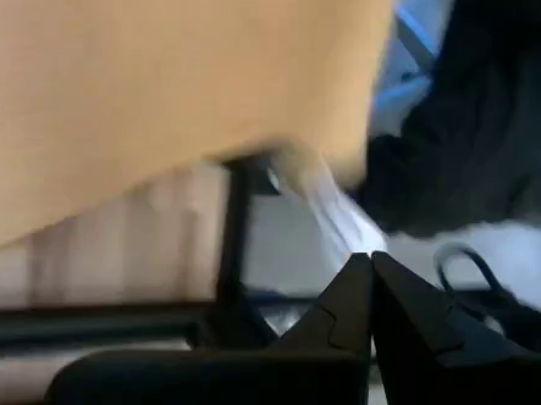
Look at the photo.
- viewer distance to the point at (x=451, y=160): 49.7 centimeters
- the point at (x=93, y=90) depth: 21.8 centimeters
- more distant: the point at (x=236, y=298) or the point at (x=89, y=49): the point at (x=236, y=298)
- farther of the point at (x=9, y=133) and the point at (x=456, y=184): the point at (x=456, y=184)
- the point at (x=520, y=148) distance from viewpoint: 48.9 centimeters
